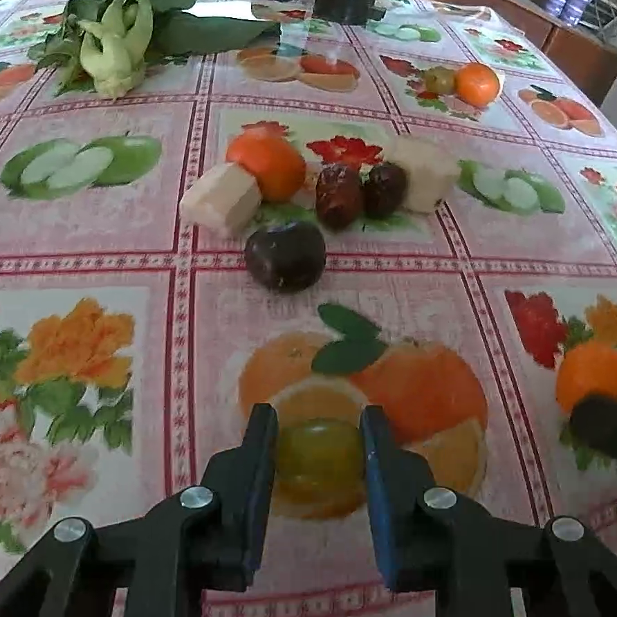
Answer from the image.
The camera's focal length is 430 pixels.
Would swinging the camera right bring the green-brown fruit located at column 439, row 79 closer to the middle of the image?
Yes.

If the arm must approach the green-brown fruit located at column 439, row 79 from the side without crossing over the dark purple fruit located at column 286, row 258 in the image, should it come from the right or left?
Right.

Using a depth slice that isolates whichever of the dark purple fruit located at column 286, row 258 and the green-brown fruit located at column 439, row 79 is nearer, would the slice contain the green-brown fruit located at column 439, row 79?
No.

